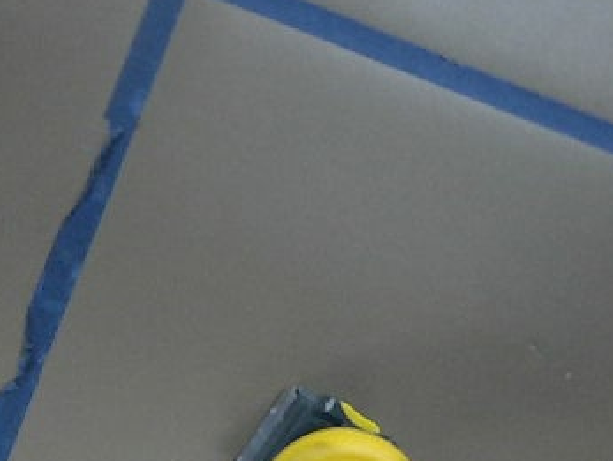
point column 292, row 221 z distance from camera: 0.246 m
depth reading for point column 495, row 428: 0.251 m
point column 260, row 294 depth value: 0.243 m
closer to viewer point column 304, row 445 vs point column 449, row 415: point column 304, row 445
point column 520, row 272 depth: 0.255 m
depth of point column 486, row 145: 0.256 m
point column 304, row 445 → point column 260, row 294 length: 0.075 m
